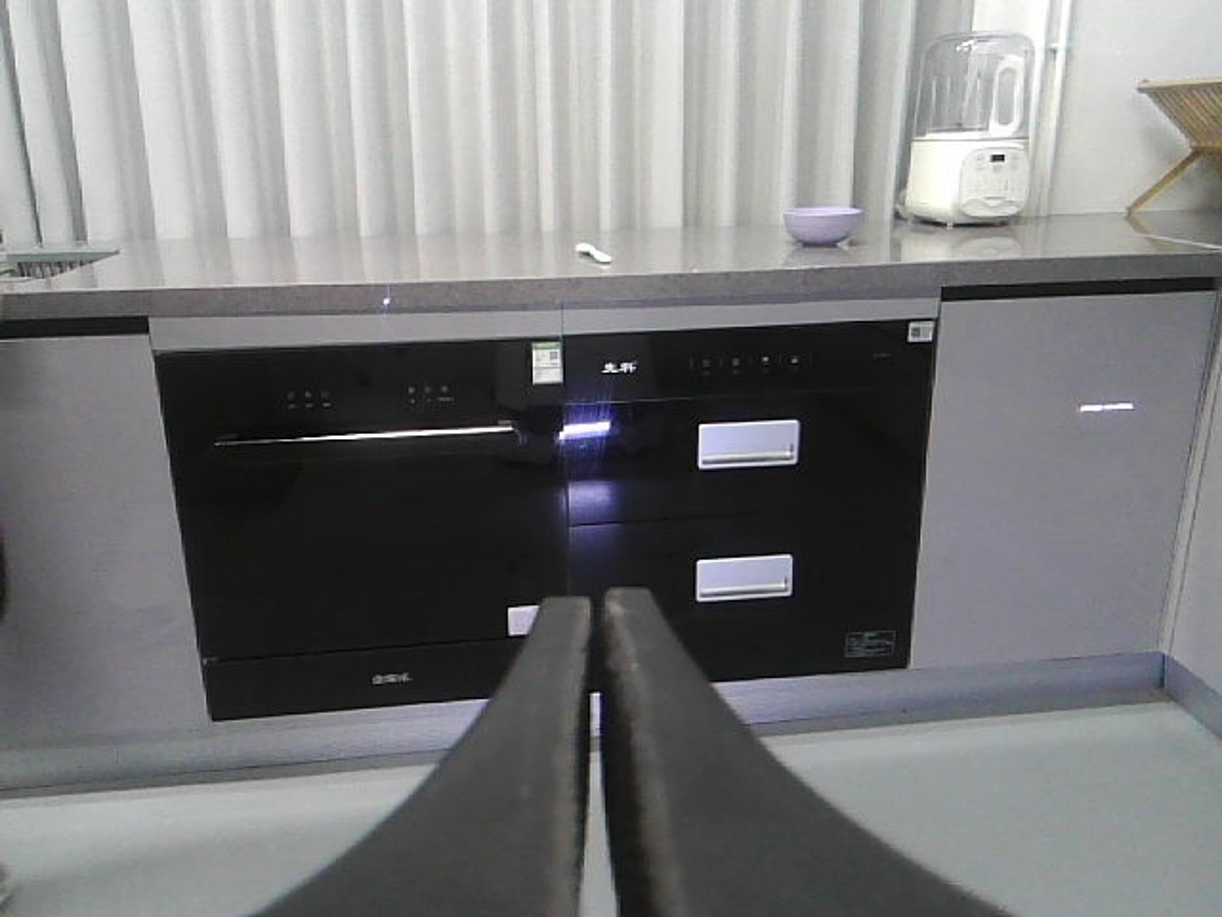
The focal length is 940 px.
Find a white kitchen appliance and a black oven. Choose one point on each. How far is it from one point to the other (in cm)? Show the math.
White kitchen appliance: pixel (969, 163), depth ~ 182.8 cm
Black oven: pixel (388, 501), depth ~ 145.7 cm
Offset in the image plane ~ 120.6 cm
Depth offset = 182.8 - 145.7 = 37.1 cm
Total distance = sqrt(offset in the image plane**2 + depth offset**2) = sqrt(120.6**2 + 37.1**2) = 126.2 cm
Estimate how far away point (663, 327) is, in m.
1.437
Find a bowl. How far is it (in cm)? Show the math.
Pixel: (812, 224)
Opposite edges: (785, 225), (856, 225)
Apparent size = 856 - 785 = 71 px
Physical size ~ 11.7 cm
Distance = focal length * physical size / apparent size = 940 * 11.7 / 71 = 154.9 cm
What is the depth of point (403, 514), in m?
1.467
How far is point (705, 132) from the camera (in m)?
2.001
